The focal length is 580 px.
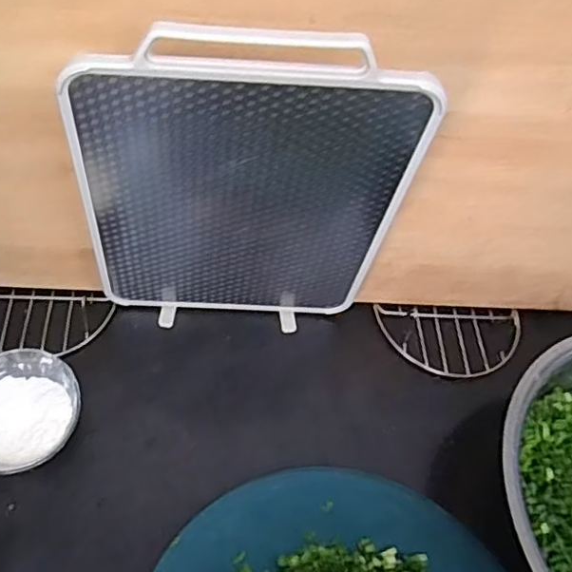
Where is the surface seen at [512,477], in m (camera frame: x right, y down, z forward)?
(0.195, 0.165, 0.550)

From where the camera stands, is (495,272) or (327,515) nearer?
(327,515)

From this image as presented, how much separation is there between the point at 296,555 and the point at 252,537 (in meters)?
0.044

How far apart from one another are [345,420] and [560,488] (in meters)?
0.212

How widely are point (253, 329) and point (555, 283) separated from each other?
0.362 metres

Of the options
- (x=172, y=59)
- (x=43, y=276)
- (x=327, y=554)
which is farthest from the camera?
(x=43, y=276)

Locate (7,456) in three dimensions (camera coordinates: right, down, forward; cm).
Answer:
(-26.9, 16.3, 55.1)

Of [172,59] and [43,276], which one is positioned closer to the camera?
[172,59]

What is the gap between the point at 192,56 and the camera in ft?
1.252

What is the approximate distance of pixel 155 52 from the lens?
0.376 metres

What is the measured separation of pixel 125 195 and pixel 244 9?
189 mm

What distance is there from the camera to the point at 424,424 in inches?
27.01

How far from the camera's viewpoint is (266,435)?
25.96 inches

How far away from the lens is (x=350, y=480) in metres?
0.615

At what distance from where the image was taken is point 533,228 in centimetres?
65.2

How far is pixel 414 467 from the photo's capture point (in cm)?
67.0

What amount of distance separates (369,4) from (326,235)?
0.712 feet

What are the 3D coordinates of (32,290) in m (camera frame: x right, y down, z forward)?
(-0.305, 0.005, 0.674)

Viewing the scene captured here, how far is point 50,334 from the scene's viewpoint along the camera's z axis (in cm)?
65.4

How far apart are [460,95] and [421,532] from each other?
41.2 centimetres

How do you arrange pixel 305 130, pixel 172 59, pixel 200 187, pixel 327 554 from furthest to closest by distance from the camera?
pixel 327 554 > pixel 200 187 > pixel 305 130 > pixel 172 59

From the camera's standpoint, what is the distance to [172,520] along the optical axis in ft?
1.928
